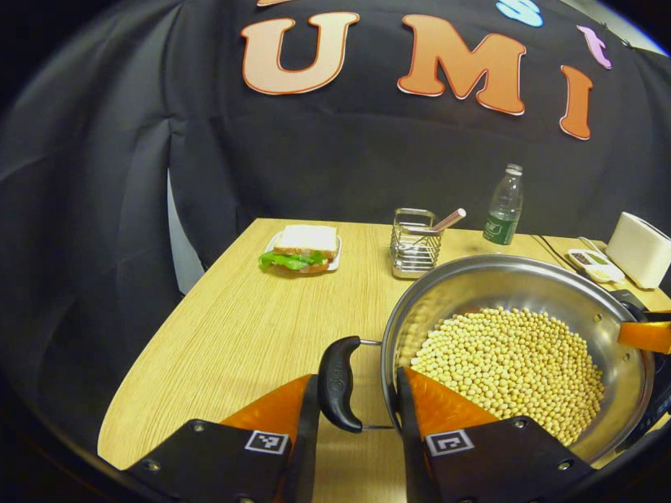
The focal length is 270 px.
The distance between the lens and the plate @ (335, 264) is 466 mm.
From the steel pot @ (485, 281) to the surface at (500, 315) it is 52 mm.
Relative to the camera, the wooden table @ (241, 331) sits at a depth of 314 mm.
